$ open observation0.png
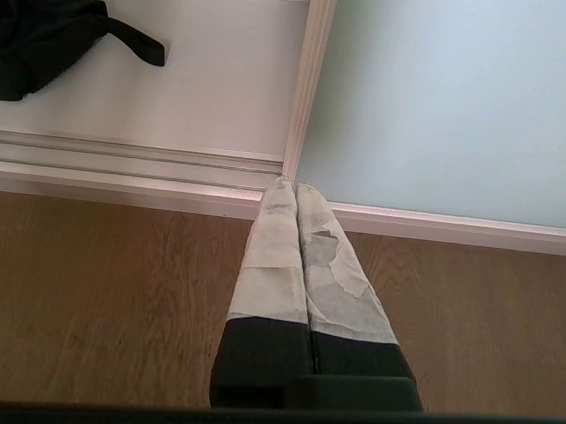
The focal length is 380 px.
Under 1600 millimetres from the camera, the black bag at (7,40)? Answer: yep
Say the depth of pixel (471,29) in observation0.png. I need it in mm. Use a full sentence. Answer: Measured from the camera, pixel (471,29) in observation0.png is 370 millimetres away.
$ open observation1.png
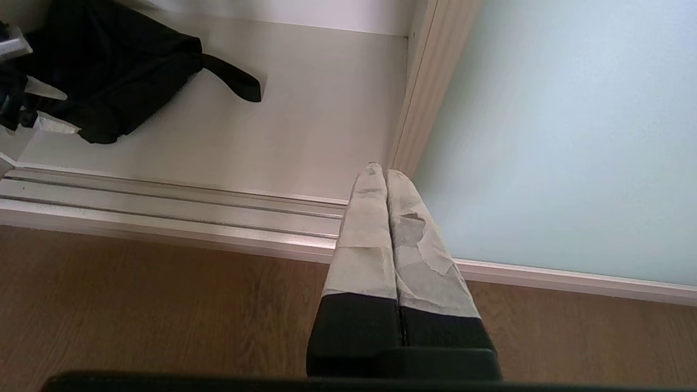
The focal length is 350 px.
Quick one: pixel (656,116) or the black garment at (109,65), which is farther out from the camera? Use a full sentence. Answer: Depth comparison of the black garment at (109,65) and pixel (656,116): the farther is the black garment at (109,65).
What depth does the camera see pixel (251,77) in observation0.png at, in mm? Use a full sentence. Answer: The camera sees pixel (251,77) in observation0.png at a depth of 821 millimetres.
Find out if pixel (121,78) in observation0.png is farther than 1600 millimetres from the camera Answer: nope
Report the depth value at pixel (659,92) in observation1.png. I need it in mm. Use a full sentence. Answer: Pixel (659,92) in observation1.png lies at roughly 243 millimetres from the camera.
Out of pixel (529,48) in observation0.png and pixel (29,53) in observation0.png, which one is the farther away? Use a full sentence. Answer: Checking pixel (529,48) in observation0.png against pixel (29,53) in observation0.png, the farther from the camera turns out to be pixel (29,53) in observation0.png.
